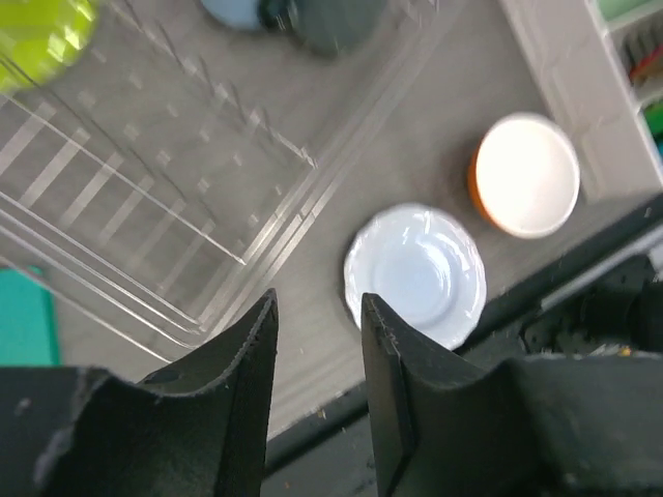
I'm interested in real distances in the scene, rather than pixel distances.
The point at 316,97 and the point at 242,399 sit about 37.1 cm from each other.
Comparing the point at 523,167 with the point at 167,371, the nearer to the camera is the point at 167,371.
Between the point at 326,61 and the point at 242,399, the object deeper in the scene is the point at 326,61.
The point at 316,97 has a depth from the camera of 40.4 cm.
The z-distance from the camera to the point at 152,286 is 36.2 cm.
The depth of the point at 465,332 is 41.0 cm.
